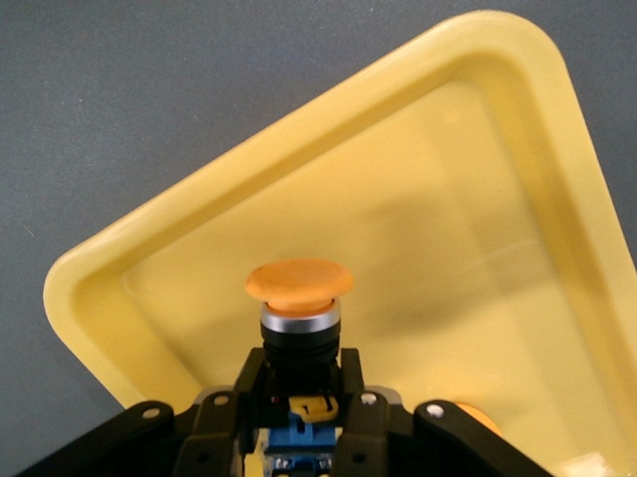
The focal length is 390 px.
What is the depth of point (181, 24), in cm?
17.5
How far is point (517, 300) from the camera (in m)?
0.214
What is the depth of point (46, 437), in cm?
26.7
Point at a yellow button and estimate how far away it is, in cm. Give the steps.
Location: (298, 280)
Opposite edges: (245, 287), (352, 287)
Size in the image = 352 - 245 = 107 px
Actual size ≈ 4.0 cm
Distance from the camera = focal length × actual size / size in the image = 390 × 4.0 / 107 = 14.6 cm
